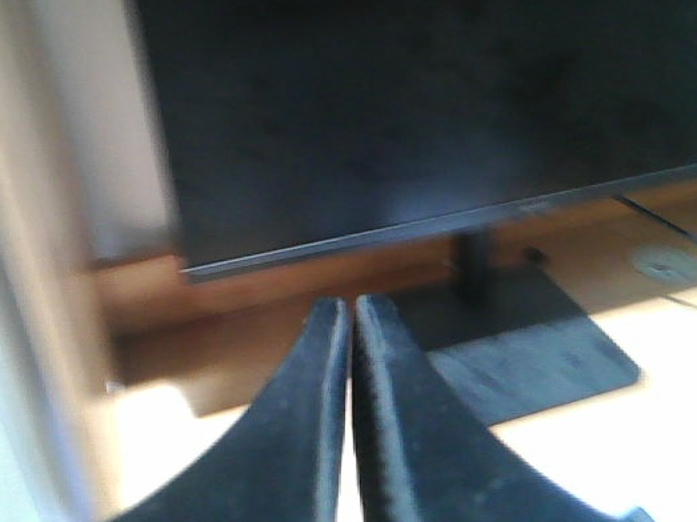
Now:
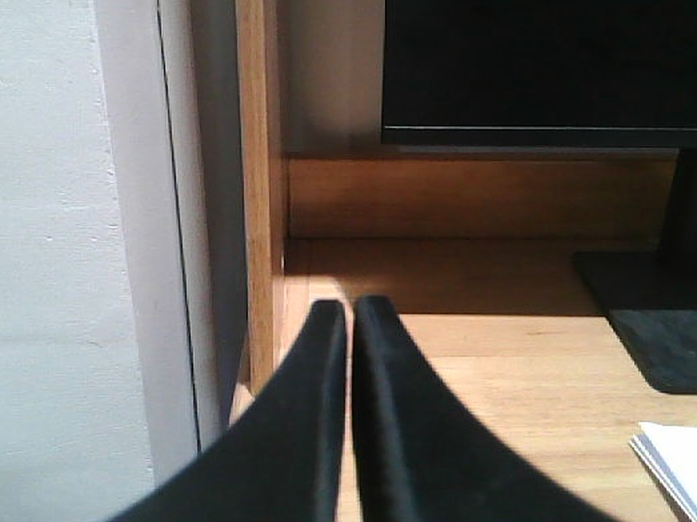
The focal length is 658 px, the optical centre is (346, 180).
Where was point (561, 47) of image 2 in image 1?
[329, 173]
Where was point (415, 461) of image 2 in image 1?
on the gripper
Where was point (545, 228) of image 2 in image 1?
[357, 274]
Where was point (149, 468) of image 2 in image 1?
out of view
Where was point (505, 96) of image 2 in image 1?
[289, 221]
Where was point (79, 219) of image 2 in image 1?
out of view
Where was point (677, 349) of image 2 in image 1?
[471, 385]
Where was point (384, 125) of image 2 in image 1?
[182, 268]
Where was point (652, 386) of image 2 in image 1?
hidden
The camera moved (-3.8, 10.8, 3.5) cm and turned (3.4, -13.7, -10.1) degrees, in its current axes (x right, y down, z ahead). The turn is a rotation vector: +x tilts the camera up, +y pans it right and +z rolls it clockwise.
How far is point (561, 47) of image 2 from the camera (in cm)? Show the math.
Match in image 1: (329, 173)
Lens distortion: small
With the camera's turn undone = (329, 173) rotated by (-3.4, 13.7, 10.1) degrees = (486, 224)
Shift in y = 224 - 47 = 177 px
Pixels from centre = 224 - 180 = 44 px
Depth = (focal length · move down - pixels from centre · move ahead) / shift = (658 · 10.8 - 44 · 3.5) / 177 = (7106.4 - 154) / 177 = 6952.4 / 177 = 39.3 cm
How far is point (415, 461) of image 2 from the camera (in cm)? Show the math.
Match in image 1: it moves with the camera, so can't triangulate
Estimated depth ≈ 6.9 cm
